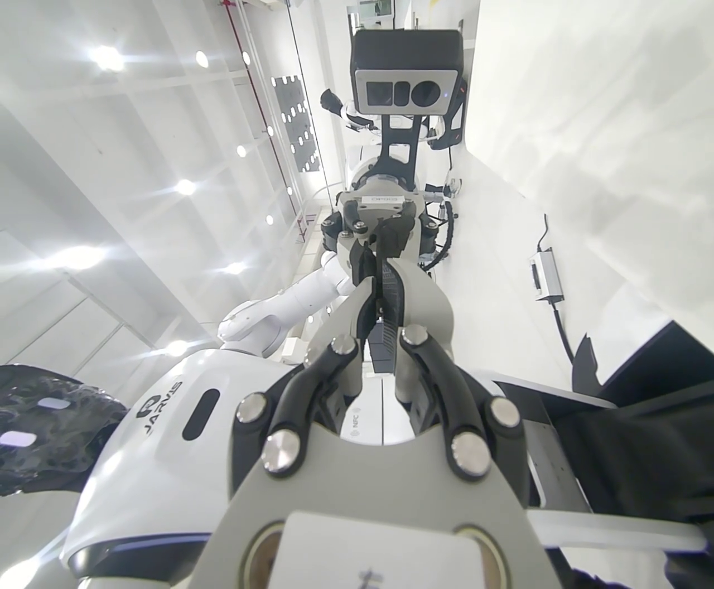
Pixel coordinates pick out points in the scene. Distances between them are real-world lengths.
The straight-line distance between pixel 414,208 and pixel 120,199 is 217.5 inches.
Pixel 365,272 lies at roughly 5.8 inches from the camera.
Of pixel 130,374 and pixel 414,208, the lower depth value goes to pixel 414,208.
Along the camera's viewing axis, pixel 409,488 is 2.1 inches out.
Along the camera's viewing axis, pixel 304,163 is 294.0 inches out.
